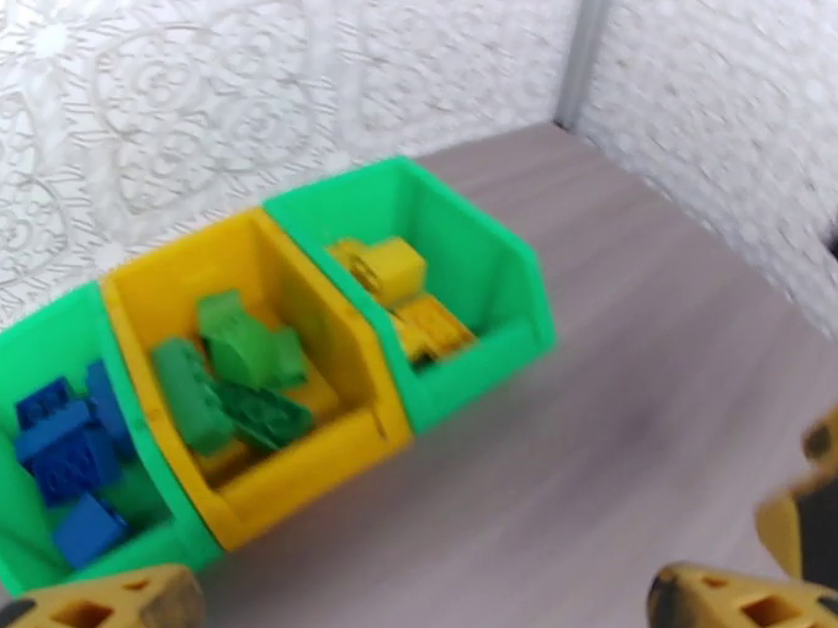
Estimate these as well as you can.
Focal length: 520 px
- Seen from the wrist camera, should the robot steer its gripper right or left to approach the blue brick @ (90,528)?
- left
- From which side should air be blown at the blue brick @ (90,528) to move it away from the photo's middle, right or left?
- right
